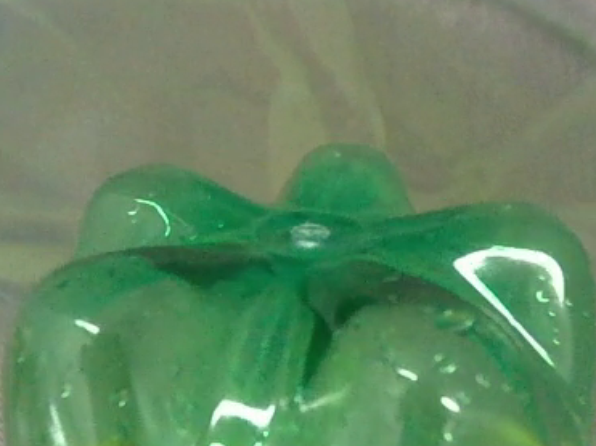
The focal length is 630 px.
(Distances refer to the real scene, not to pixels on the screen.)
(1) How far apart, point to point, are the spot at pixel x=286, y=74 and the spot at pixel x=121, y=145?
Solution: 0.058 m.
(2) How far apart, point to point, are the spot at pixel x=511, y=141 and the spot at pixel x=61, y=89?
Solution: 0.117 m.
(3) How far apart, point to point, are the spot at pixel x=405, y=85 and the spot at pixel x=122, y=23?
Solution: 0.072 m.
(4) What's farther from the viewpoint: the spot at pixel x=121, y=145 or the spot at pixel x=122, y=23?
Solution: The spot at pixel x=121, y=145.
